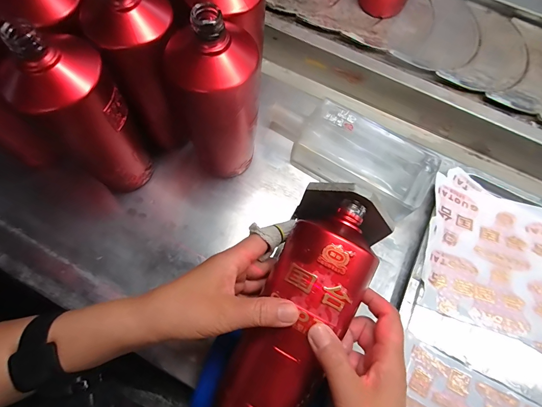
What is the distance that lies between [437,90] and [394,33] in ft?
0.40

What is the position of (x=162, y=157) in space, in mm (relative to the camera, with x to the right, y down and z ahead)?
(-157, -66, 436)

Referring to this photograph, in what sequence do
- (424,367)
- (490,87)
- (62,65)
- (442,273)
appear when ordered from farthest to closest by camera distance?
(490,87) → (442,273) → (424,367) → (62,65)

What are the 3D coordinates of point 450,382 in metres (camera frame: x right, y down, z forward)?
(0.205, 0.204, 0.357)

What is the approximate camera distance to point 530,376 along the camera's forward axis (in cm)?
36.6

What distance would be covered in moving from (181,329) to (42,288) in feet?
0.77

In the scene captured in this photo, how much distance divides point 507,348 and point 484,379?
4.9 centimetres

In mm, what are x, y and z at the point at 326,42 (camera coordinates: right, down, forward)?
(85, -250, 476)

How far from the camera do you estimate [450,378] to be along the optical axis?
1.175 feet

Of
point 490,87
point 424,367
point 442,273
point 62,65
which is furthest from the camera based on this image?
point 490,87

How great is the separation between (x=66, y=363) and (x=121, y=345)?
4.5 centimetres

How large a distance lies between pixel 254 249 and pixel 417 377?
0.798 ft

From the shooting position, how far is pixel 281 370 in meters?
0.25

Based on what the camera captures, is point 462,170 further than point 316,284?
Yes

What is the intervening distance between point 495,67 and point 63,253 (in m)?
0.67

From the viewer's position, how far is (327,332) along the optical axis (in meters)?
0.24

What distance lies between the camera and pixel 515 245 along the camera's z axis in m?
0.41

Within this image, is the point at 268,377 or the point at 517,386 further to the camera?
the point at 517,386

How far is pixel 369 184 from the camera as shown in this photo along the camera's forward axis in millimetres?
390

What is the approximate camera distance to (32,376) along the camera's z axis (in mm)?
229

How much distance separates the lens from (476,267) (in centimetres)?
40.3

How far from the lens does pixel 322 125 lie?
410 mm

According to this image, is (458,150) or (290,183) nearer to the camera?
(290,183)
